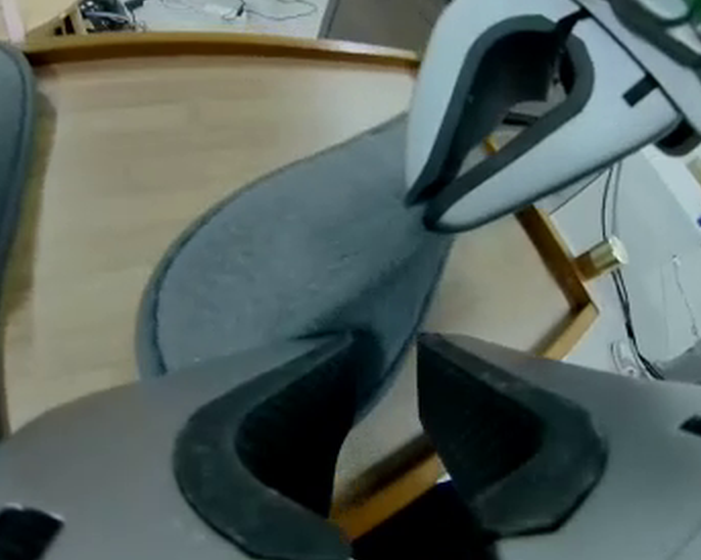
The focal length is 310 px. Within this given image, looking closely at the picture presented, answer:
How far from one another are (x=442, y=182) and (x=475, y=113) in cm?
3.5

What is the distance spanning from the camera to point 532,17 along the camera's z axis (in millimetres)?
72

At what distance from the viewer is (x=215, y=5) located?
3.871 feet

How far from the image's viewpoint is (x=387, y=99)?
0.23 m

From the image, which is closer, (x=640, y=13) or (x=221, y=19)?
(x=640, y=13)

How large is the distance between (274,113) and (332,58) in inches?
3.53

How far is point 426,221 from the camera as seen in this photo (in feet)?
0.39

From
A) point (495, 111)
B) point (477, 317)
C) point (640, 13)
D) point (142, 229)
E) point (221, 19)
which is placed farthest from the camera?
point (221, 19)

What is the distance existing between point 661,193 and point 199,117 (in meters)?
1.64

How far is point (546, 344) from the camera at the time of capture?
0.662 ft

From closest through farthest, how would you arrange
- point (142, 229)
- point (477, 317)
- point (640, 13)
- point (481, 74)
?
point (640, 13)
point (481, 74)
point (142, 229)
point (477, 317)

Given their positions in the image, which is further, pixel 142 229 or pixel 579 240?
pixel 579 240

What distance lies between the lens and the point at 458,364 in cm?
8.7

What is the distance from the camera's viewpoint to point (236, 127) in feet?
0.57

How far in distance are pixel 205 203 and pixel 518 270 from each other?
0.21 metres

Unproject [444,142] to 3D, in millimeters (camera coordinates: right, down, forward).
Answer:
(36, -51, 105)

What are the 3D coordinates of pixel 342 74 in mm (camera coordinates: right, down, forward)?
(-10, -171, 222)

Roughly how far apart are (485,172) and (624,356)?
1.81 m

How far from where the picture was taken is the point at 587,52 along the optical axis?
6.7cm

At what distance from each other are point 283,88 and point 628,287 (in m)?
1.77

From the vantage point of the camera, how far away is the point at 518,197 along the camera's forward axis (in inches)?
3.83

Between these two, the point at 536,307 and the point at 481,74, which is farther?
the point at 536,307

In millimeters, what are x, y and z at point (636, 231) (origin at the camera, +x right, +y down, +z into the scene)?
(1322, -133, 1100)
